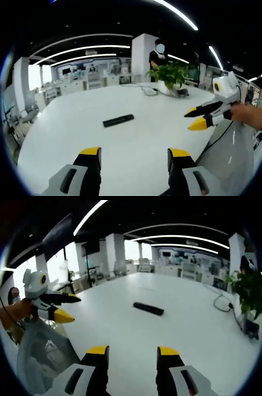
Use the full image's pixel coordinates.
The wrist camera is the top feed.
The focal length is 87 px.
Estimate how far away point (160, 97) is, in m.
0.716
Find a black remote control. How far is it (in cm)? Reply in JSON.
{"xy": [118, 120], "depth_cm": 37.9}
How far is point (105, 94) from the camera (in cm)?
76.8
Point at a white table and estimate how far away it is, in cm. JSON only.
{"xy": [135, 147], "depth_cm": 25.4}
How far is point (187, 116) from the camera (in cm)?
24.5
